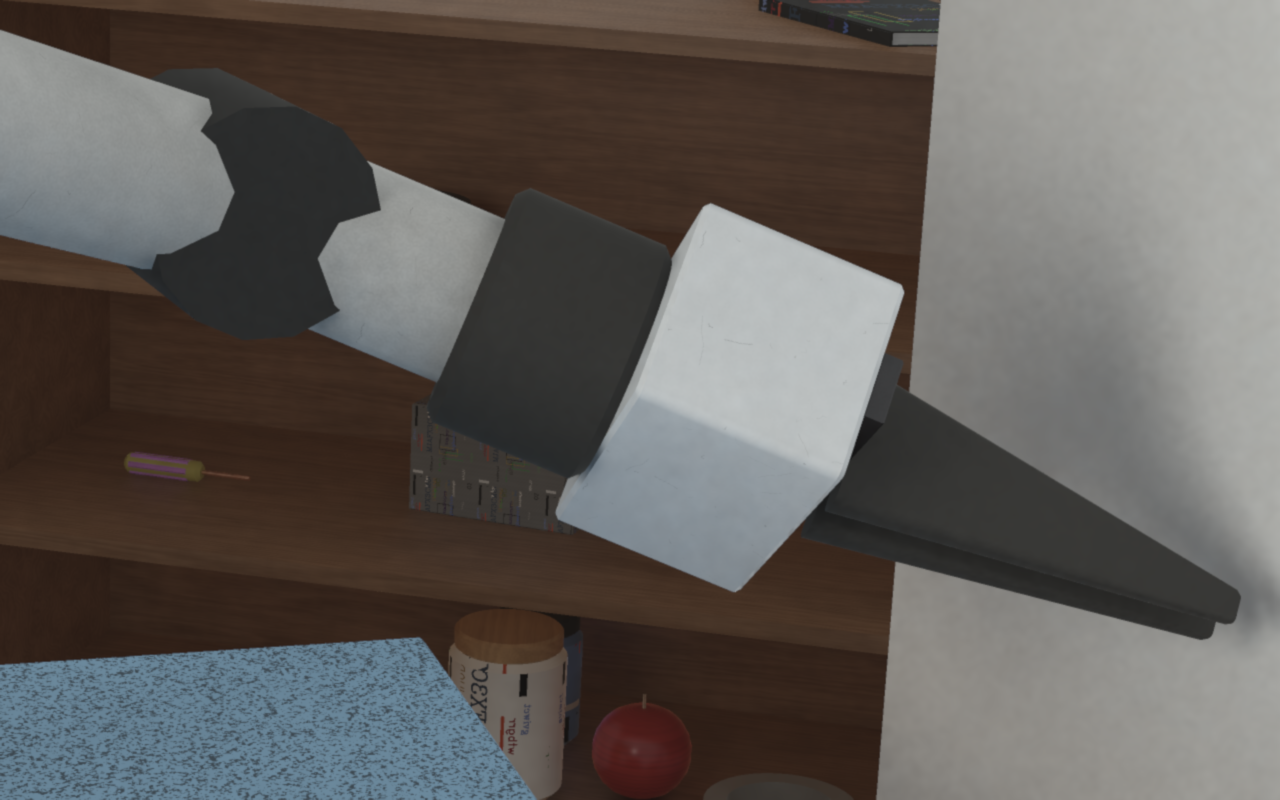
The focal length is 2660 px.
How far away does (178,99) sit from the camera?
2.201 ft

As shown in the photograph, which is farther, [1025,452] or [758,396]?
[1025,452]

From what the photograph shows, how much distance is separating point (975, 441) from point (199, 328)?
1.442 m

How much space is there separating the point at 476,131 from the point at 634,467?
1.325 meters

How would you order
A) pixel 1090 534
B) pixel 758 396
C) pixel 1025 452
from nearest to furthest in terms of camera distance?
pixel 758 396
pixel 1090 534
pixel 1025 452

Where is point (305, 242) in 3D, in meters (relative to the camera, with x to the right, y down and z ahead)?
(-0.087, -0.041, 0.690)

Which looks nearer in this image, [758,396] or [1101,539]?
[758,396]

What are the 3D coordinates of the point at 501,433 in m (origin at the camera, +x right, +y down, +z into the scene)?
(-0.037, 0.009, 0.703)

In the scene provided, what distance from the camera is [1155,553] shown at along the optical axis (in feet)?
2.390

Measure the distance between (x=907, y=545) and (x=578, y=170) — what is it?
4.231ft

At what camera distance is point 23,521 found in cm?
184.1

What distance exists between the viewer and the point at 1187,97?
2.591ft

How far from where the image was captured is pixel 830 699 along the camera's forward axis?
2055 millimetres

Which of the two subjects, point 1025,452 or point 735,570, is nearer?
point 735,570

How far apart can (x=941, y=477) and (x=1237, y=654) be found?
121 mm

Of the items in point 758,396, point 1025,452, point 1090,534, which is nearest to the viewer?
point 758,396

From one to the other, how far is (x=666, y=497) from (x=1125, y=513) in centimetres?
18.7

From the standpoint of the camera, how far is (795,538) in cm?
189.5

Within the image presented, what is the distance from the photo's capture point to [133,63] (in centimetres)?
205.4

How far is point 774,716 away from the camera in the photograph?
206.7 cm

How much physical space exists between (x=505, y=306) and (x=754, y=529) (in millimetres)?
93

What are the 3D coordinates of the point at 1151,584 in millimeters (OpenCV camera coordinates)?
(139, 50, 725)

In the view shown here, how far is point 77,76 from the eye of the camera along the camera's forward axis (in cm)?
63.5
